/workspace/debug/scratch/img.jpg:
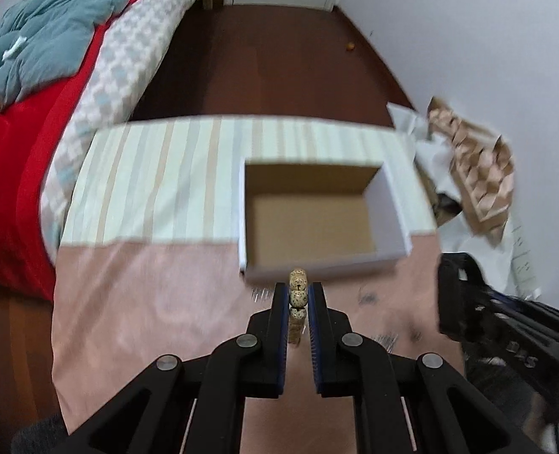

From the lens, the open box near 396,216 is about 28.3 cm away.
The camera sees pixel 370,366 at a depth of 6.2 cm.
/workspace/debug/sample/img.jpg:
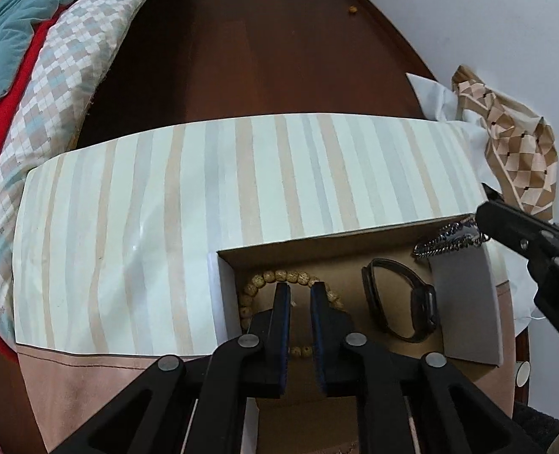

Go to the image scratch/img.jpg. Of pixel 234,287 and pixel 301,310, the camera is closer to pixel 301,310.
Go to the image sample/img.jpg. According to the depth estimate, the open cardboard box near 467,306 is 15.6 cm from the camera.
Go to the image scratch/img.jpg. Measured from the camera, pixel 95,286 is 26.4 cm away.
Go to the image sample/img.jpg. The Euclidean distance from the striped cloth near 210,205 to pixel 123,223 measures 8.3 cm.
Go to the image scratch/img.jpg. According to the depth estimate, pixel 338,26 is 153.9 cm from the camera.
